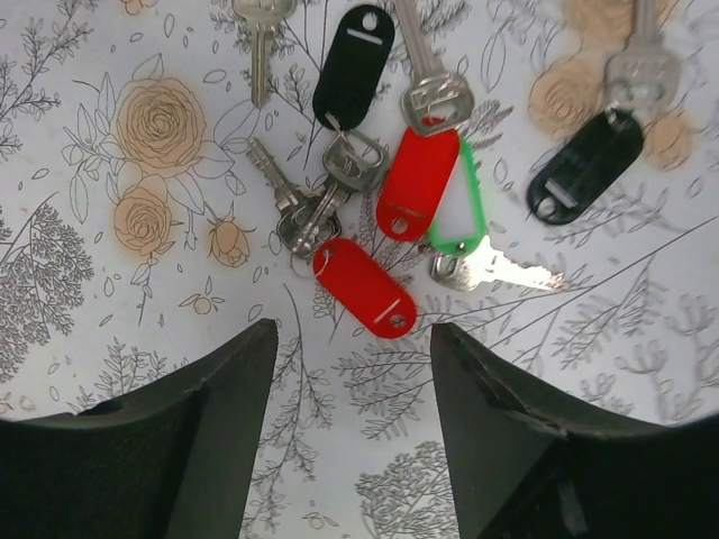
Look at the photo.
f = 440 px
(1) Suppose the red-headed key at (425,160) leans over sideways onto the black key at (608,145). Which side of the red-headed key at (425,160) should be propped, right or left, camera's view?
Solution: Right.
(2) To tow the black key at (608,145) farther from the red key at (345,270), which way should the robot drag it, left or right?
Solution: Right.
